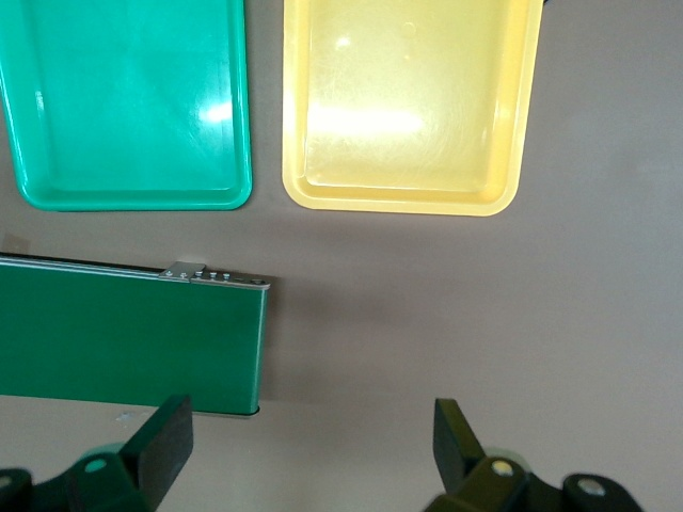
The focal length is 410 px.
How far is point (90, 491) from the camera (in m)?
0.096
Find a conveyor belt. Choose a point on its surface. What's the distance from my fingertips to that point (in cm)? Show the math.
Where the fingertips would meet: pixel (317, 408), depth ≈ 16.4 cm
Conveyor belt: pixel (128, 335), depth ≈ 44.0 cm
Ahead = object depth - fingertip depth = 44.0 - 16.4 = 27.6 cm
Right of the fingertips ≈ -22.0 cm
Down from the fingertips ≈ 2.4 cm
Distance = sqrt(ahead^2 + right^2 + down^2) = sqrt(27.6^2 + (-22.0)^2 + 2.4^2) = 35.4 cm
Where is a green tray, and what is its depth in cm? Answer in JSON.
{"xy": [123, 101], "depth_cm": 45.2}
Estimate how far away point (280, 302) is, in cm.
51.0
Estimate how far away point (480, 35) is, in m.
0.451
